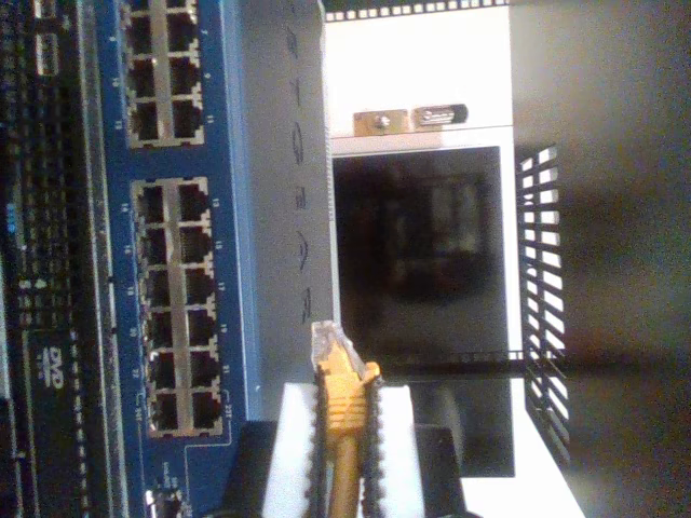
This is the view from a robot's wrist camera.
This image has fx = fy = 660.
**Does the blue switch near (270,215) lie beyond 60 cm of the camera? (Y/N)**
N.

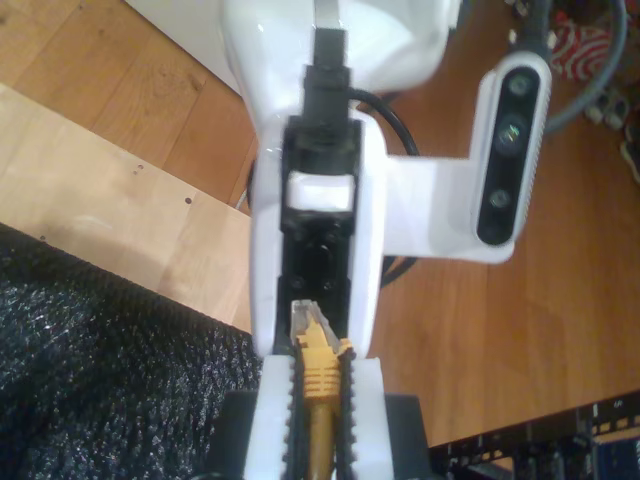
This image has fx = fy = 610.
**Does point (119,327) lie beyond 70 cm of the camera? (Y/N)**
N.

